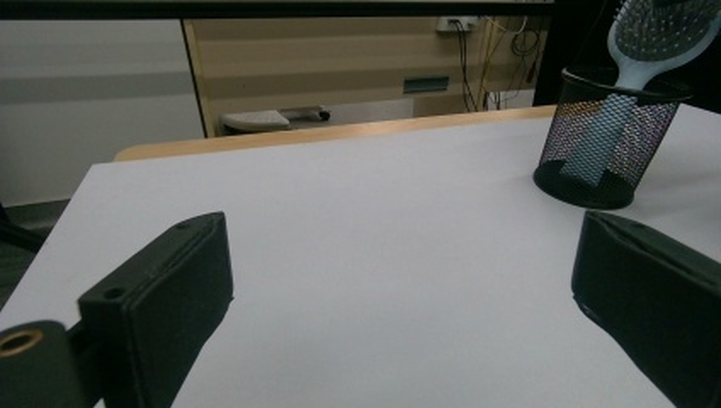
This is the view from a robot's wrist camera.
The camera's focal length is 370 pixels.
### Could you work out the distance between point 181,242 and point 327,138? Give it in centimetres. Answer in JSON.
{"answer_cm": 39.9}

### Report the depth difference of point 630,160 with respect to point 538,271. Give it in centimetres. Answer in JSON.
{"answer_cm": 4.4}

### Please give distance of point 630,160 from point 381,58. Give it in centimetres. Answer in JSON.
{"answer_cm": 129.9}

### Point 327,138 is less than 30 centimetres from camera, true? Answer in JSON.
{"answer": false}

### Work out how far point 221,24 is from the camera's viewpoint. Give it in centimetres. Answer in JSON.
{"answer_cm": 120.6}

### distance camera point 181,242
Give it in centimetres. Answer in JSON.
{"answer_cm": 7.8}

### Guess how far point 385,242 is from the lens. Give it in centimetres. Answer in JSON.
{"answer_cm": 26.3}

